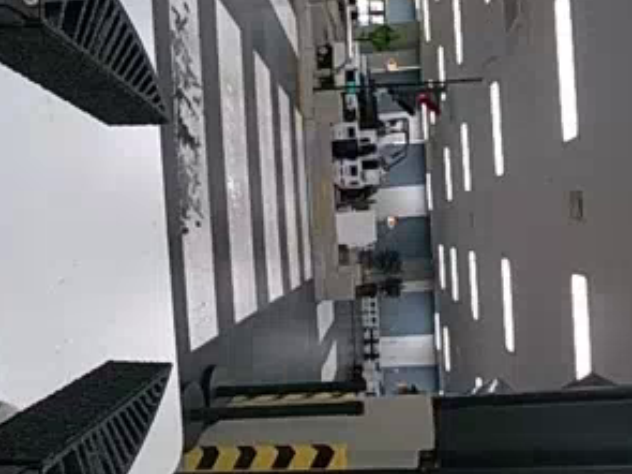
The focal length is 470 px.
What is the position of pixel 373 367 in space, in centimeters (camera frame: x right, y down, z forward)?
(146.7, 330.2, 1166.7)

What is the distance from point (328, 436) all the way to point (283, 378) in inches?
82.50

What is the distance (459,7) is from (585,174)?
18.899 feet

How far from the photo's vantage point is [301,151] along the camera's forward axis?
626.9 centimetres

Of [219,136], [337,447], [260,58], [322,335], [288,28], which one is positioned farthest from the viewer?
[322,335]

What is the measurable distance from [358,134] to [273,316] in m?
6.283

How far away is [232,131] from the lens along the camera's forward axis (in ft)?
11.096

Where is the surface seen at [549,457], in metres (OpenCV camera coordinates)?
(0.720, 0.681, 1.388)

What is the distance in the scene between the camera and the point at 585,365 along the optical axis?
3.769m

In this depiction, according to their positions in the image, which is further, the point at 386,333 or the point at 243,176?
the point at 386,333

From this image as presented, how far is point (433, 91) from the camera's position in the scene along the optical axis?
634.6 centimetres

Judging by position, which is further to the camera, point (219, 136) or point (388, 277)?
point (388, 277)

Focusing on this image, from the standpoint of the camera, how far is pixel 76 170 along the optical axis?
18.25 inches

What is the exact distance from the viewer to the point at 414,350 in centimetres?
1144.7

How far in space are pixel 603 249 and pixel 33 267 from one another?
3874 mm

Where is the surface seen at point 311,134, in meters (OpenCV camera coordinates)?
(-0.058, -1.555, 7.055)

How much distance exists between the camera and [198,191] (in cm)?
268.8

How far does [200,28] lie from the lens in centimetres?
287.1

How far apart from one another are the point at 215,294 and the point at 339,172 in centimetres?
671.9

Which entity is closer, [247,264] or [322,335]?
[247,264]

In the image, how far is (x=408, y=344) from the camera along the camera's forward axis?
11.510 meters

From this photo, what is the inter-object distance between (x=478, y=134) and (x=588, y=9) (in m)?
4.010

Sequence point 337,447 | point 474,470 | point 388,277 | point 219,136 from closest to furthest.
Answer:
point 474,470 → point 337,447 → point 219,136 → point 388,277
